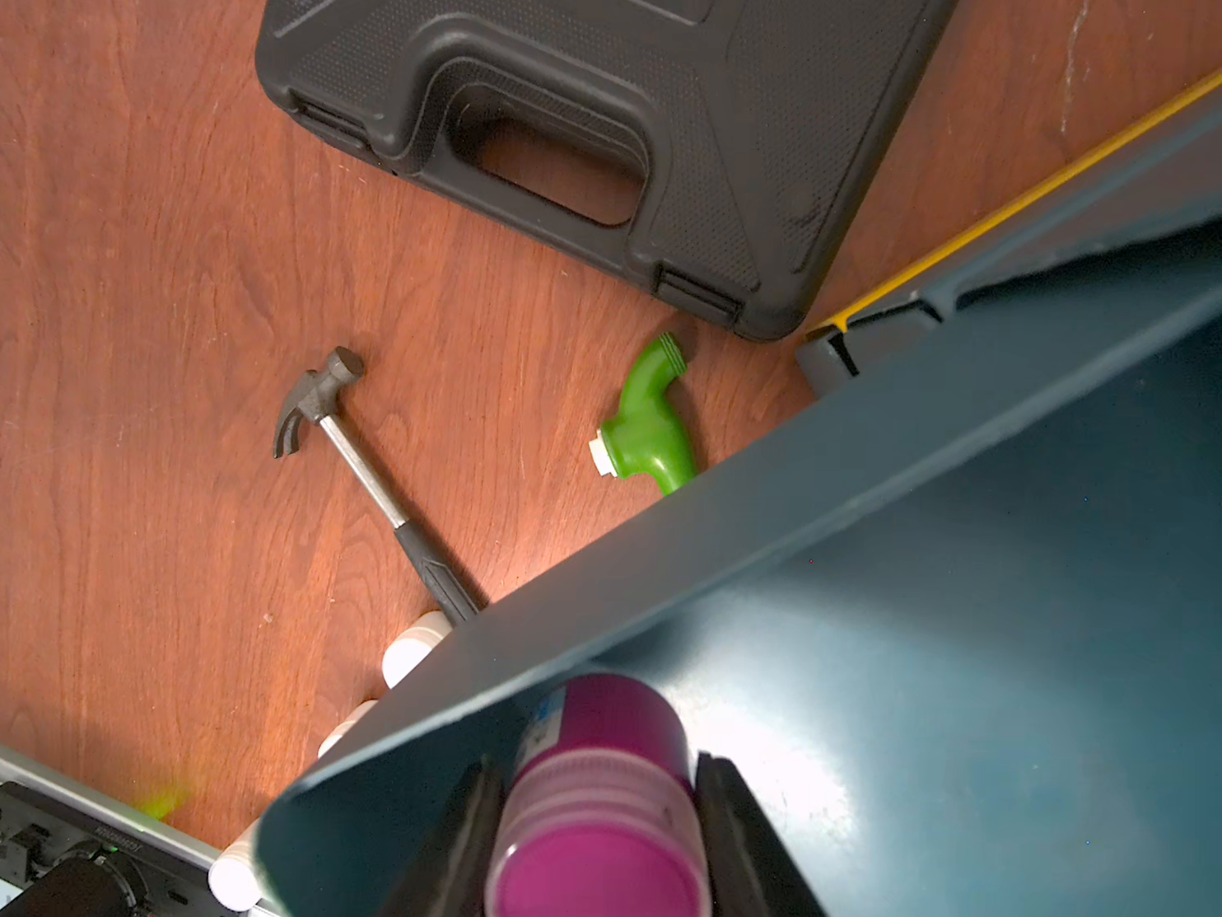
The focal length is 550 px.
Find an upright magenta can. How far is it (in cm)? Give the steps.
Location: (601, 903)
Edge pixels: (499, 828), (701, 828)
Span in the image = 701 - 499 = 202 px
Real span ≈ 2.6 cm
Distance from the camera = focal length × real span / span in the image = 550 × 2.6 / 202 = 7.1 cm
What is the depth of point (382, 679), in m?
0.319
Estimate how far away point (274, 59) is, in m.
0.202
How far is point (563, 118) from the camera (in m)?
0.206
